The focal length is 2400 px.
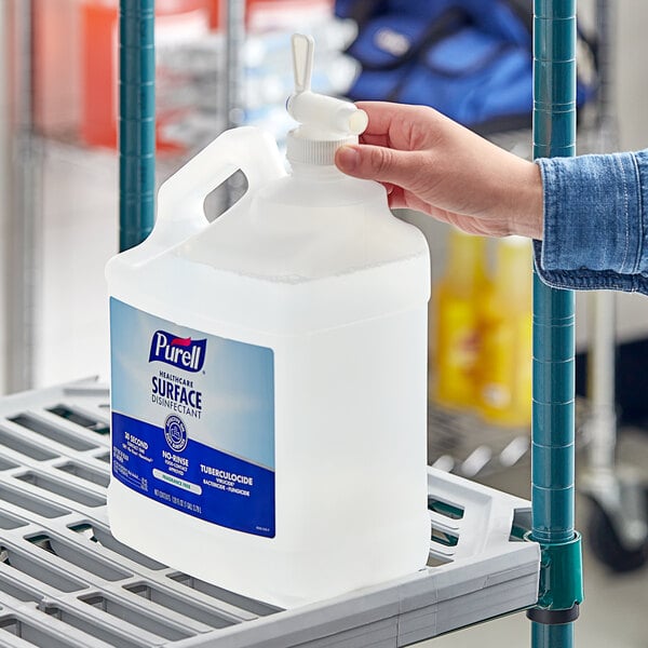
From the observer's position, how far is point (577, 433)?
4.05 m

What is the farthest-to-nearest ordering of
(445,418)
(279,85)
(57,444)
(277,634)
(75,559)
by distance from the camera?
1. (445,418)
2. (279,85)
3. (57,444)
4. (75,559)
5. (277,634)

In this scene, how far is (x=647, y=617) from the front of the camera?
3.71 metres

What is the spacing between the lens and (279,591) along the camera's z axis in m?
1.30

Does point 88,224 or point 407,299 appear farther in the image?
point 88,224

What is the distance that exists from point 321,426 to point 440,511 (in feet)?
1.02

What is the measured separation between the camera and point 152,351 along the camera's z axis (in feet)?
4.38

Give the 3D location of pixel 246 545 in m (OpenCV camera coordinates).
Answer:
(-0.04, 0.12, 1.30)

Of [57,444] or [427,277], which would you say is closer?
[427,277]

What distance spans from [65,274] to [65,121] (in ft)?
0.79

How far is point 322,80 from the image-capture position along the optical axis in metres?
3.42

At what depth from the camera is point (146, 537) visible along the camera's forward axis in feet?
4.59

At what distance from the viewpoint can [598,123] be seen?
3.73 meters

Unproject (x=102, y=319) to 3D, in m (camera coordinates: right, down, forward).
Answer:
(-0.34, -0.01, 3.72)

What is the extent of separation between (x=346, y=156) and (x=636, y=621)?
2.54 metres

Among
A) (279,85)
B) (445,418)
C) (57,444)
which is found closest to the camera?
(57,444)

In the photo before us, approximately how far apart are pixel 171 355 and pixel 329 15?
2.25 meters

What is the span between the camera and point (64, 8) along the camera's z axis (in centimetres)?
347

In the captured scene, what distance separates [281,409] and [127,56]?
0.52 metres

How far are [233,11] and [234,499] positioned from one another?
6.39 ft

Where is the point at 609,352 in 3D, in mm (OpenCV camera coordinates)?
(470, 47, 3952)

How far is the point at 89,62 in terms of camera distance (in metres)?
3.36

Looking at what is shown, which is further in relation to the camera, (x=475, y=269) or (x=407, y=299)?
(x=475, y=269)
